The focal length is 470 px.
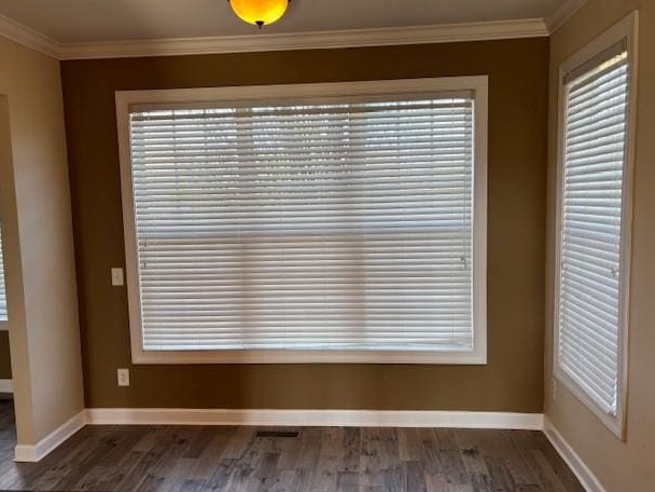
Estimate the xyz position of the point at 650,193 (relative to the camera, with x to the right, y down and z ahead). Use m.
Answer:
(1.30, -0.21, 1.90)

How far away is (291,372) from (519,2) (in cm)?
264

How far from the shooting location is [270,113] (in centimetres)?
311

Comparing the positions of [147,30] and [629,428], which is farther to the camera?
[147,30]

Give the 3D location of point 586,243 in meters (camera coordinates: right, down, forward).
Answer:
(1.34, -0.01, 2.45)

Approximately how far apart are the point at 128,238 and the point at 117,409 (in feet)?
4.03

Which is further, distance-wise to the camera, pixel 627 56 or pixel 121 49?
pixel 121 49

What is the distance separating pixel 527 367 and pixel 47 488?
2943mm

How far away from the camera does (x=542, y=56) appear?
2.93 metres

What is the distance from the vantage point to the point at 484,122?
298cm

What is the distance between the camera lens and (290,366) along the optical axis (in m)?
3.26

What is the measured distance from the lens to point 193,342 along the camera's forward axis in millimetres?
3305

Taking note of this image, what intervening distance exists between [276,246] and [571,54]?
2.07 meters

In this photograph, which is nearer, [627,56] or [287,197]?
[627,56]

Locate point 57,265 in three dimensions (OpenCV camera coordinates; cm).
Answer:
(-177, 13, 311)

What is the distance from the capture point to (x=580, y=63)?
8.12 ft

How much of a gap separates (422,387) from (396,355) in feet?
0.93

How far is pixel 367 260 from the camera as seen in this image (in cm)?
314

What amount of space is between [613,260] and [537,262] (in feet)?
2.86

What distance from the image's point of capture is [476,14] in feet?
8.98

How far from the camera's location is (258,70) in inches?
122
